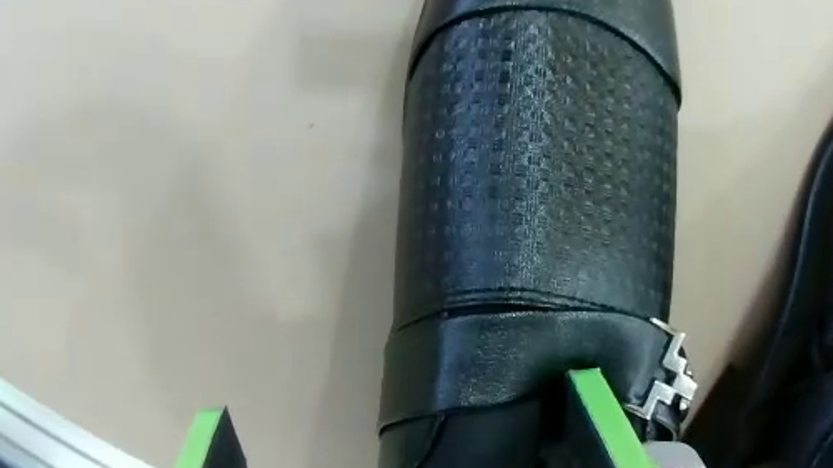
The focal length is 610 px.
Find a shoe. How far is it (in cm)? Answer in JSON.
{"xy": [535, 238], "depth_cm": 13.8}
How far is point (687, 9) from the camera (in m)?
0.188
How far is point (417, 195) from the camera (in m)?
0.154
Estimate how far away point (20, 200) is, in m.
0.194
